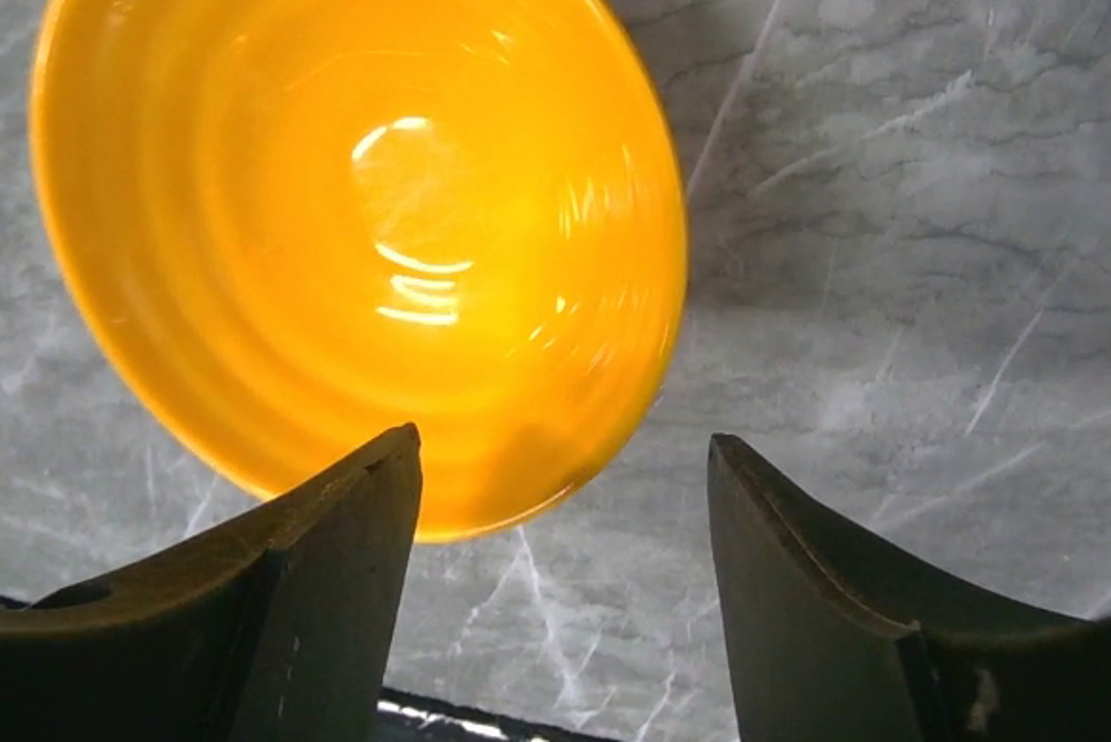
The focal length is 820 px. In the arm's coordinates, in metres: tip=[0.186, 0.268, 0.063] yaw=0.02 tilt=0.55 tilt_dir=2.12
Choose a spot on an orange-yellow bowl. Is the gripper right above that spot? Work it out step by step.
Orange-yellow bowl: pixel (355, 162)
Going straight down, the gripper lands at: (574, 429)
Gap right in the image: about -0.058 m
Gap up in the image: about 0.043 m
Image right, in the arm's axes = (cos(yaw), sin(yaw)) = (cos(0.02), sin(0.02)) = (1.000, 0.020)
Image up, in the arm's axes = (-sin(yaw), cos(yaw)) = (-0.020, 1.000)
Move = gap right * image right + gap up * image up = -0.058 * (1.000, 0.020) + 0.043 * (-0.020, 1.000) = (-0.059, 0.042) m
Target = tip + move = (0.186, 0.268) + (-0.059, 0.042) = (0.127, 0.310) m
Distance to move = sqrt((-0.059)^2 + 0.042^2) = 0.072 m
Lined up (within 0.02 m)? 0.072 >= 0.02, so no
